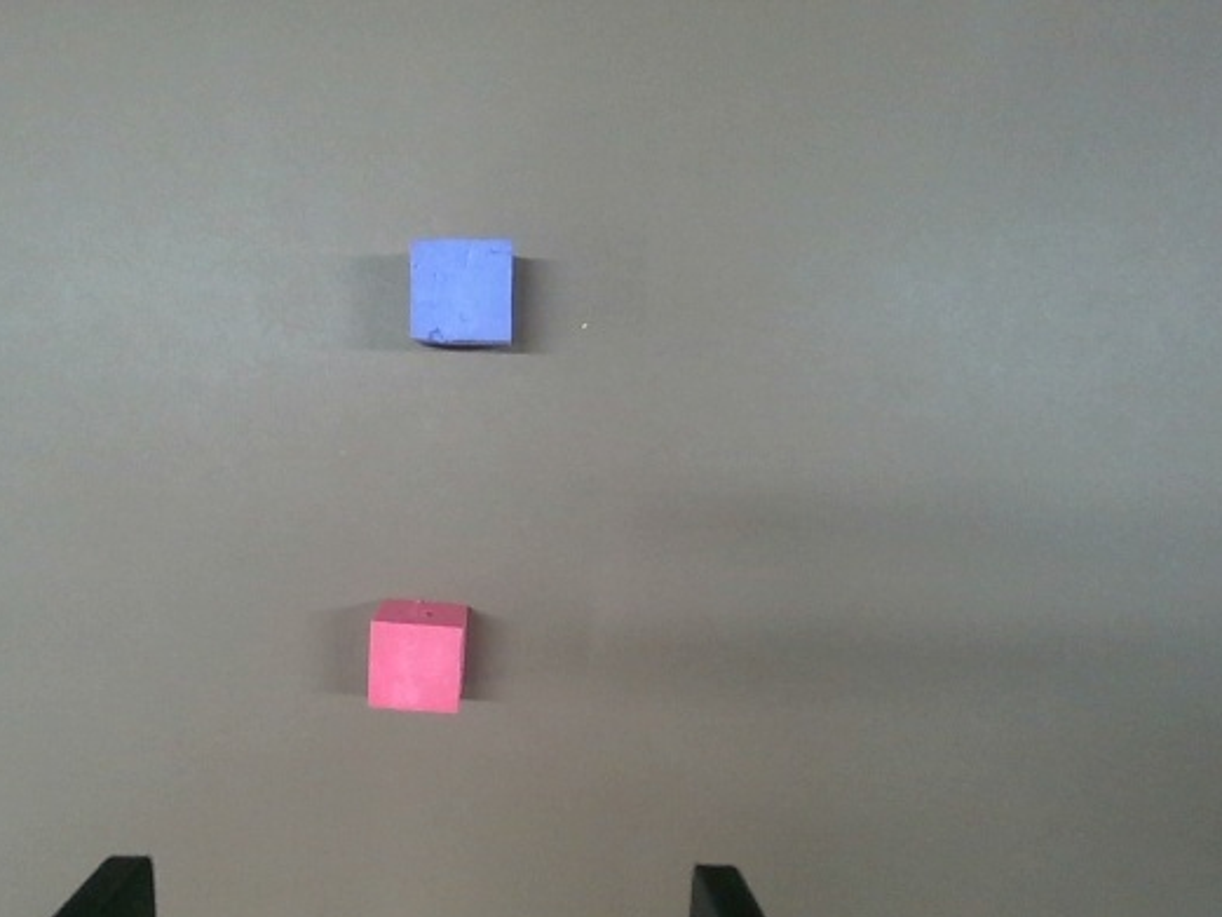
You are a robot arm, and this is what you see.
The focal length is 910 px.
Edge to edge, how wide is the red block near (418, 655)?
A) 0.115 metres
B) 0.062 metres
B) 0.062 metres
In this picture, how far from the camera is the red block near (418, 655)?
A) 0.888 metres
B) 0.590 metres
B) 0.590 metres
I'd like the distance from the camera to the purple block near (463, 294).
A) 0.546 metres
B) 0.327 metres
A) 0.546 metres
